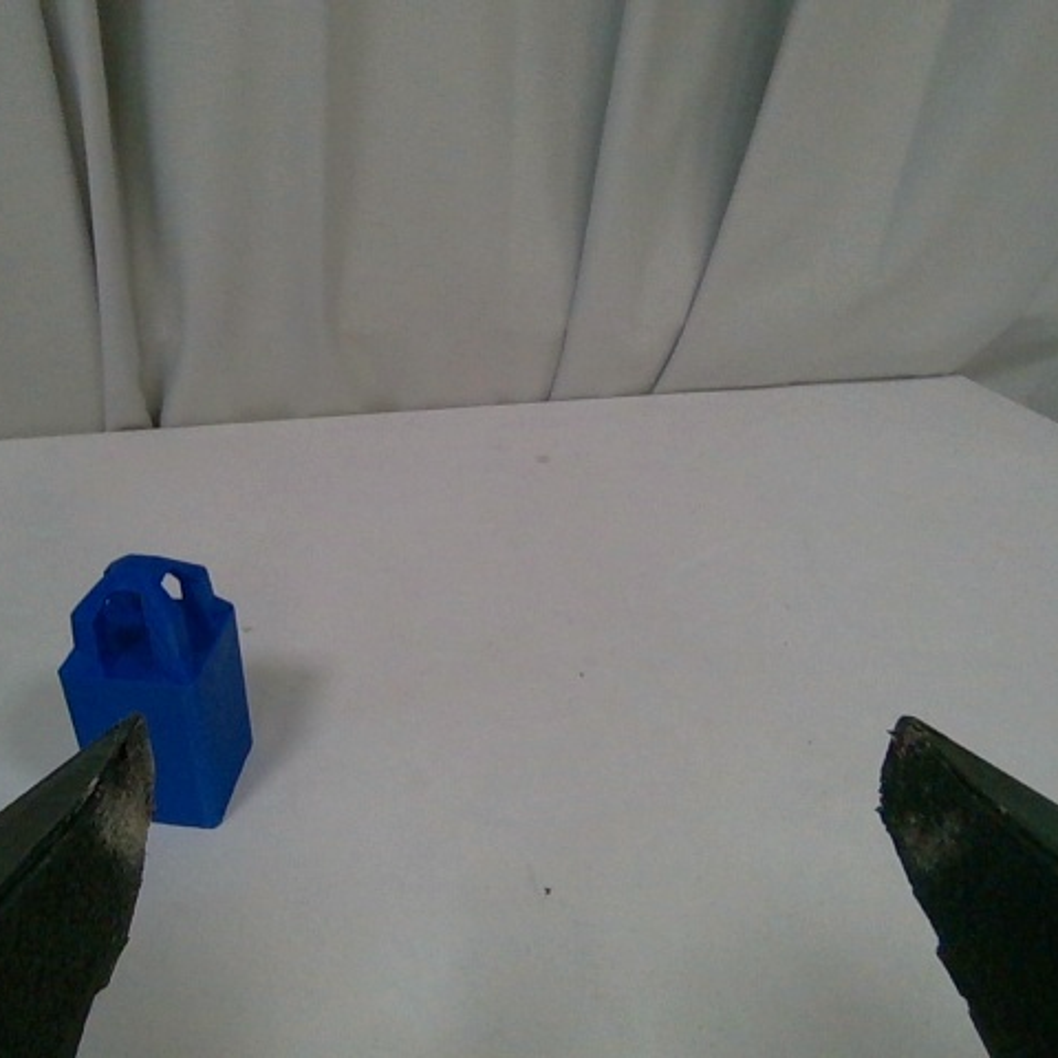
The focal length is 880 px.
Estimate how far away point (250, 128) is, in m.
0.478
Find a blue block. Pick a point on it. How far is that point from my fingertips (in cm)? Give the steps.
Where the fingertips would meet: pixel (497, 736), depth: about 10.0 cm
Blue block: pixel (159, 706), depth: about 28.4 cm
Forward = object depth - fingertip depth = 28.4 - 10.0 = 18.4 cm
Right of the fingertips: about -9.5 cm
Down from the fingertips: about 3.2 cm
Distance = sqrt(forward^2 + right^2 + down^2) = sqrt(18.4^2 + (-9.5)^2 + 3.2^2) = 21.0 cm
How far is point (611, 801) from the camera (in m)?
0.322
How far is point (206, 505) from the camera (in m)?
0.515
